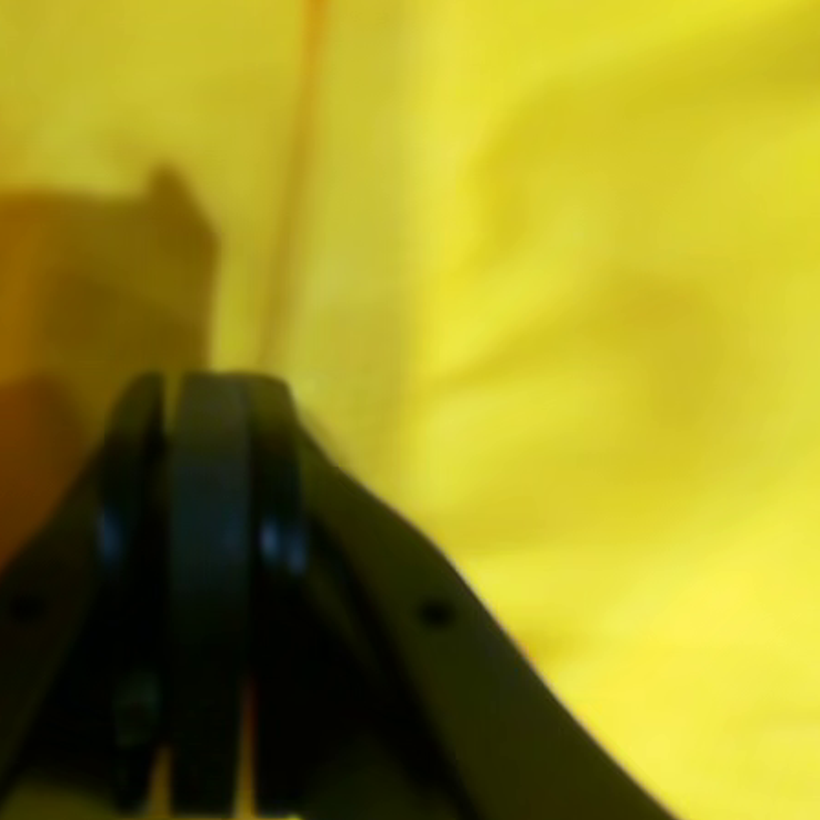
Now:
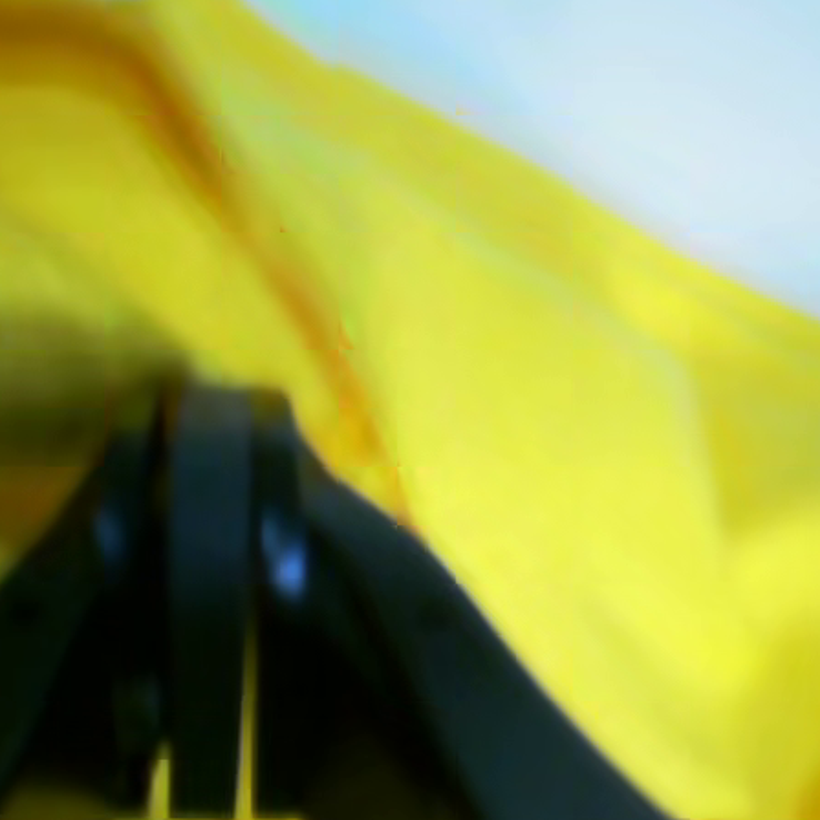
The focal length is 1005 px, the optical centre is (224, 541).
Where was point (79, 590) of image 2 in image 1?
on the gripper
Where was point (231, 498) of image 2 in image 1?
on the gripper
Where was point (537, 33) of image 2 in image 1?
out of view
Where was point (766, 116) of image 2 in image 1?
out of view
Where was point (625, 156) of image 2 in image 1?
out of view
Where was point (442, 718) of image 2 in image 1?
on the gripper
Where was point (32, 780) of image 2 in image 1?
on the gripper
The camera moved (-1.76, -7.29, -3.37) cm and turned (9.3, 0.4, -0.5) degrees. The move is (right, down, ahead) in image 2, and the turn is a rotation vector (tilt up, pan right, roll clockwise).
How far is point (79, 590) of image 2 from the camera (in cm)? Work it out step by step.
Match in image 1: it moves with the camera, so can't triangulate
Estimated depth ≈ 8.5 cm
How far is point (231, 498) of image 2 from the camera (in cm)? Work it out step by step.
Match in image 1: it moves with the camera, so can't triangulate
Estimated depth ≈ 8.9 cm
